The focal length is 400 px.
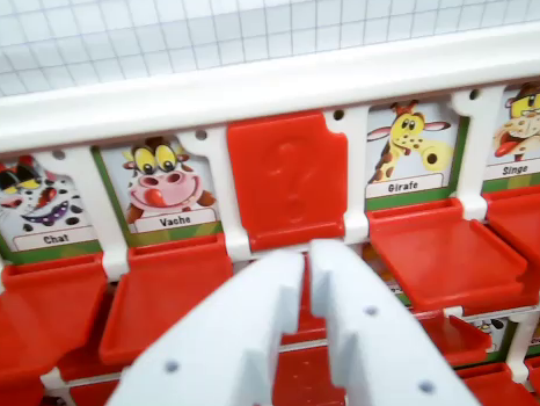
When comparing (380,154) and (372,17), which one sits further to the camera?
(380,154)

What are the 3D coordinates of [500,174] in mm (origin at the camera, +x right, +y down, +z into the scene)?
(63, -8, 112)

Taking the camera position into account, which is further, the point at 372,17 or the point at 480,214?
the point at 480,214

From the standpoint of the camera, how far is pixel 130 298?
9.3 centimetres

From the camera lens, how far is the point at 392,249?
3.81 inches

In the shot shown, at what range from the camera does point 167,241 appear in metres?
0.110

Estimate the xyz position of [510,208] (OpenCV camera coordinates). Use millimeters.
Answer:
(63, 1, 107)

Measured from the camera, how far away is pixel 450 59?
0.283 ft

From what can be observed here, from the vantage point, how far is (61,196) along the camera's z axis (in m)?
0.099

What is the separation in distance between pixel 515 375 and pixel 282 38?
0.490ft

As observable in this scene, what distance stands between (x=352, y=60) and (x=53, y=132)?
6.3 centimetres

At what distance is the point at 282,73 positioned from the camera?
84 millimetres

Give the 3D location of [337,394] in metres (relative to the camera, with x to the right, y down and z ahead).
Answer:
(0.024, 0.069, 0.144)

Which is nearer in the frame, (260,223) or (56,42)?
(56,42)

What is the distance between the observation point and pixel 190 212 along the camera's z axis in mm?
107

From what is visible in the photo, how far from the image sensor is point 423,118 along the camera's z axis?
0.100 meters

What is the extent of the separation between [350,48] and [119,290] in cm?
7.5

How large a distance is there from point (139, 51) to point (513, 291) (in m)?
0.088

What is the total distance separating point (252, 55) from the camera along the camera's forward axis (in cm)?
8.3

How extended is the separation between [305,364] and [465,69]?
101 mm

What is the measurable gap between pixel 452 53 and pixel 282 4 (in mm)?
38
